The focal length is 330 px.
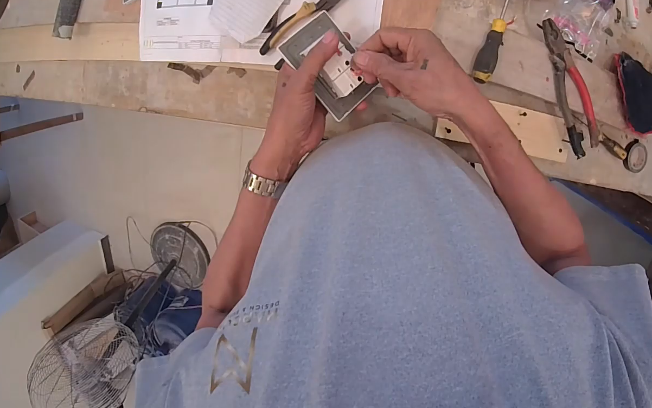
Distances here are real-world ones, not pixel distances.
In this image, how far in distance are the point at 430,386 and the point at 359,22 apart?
441 mm

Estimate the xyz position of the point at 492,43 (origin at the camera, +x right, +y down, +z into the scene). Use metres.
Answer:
(0.235, -0.229, 0.395)

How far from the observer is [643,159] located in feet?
1.50

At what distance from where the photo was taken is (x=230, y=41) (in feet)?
1.52

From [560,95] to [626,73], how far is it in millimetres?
165

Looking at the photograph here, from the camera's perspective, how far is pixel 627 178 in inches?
19.52

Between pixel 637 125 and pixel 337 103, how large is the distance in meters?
0.55

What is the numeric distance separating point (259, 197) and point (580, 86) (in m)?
0.52

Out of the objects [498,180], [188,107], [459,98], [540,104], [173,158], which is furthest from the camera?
[173,158]

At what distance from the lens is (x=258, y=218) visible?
1.297 ft

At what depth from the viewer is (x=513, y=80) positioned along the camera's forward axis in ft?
1.40

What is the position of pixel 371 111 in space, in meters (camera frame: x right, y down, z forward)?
(0.073, -0.154, 0.533)

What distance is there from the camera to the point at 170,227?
5.739 feet

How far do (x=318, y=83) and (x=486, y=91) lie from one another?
289mm

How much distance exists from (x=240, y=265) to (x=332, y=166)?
0.559 ft

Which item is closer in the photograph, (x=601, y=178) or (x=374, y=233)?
(x=374, y=233)

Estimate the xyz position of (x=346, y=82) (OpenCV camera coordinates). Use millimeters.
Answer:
(21, -140, 369)

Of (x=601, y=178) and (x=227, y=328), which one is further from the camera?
(x=601, y=178)

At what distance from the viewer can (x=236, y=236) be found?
1.309 ft

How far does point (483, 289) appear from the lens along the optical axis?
0.705ft

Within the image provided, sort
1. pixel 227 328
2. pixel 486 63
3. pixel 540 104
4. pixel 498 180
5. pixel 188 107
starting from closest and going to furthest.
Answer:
pixel 227 328 < pixel 498 180 < pixel 486 63 < pixel 540 104 < pixel 188 107

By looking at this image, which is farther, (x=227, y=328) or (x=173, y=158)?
(x=173, y=158)

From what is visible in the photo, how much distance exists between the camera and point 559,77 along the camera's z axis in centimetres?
39.8
